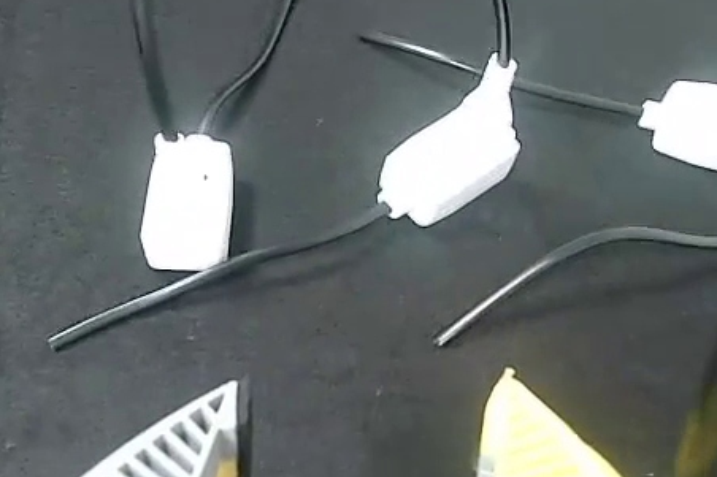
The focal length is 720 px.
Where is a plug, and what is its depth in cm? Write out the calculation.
Position in the image: (451, 162)
Edges: (391, 218), (511, 104)
Span in pixels = √((511 − 391)² + (218 − 104)²) = 166 px
True span ≈ 6.0 cm
Depth = focal length × true span ÷ span in pixels = 720 × 6.0 ÷ 166 = 26.0 cm
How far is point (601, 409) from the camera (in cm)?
24.3
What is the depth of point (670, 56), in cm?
32.9
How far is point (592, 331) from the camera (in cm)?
25.8
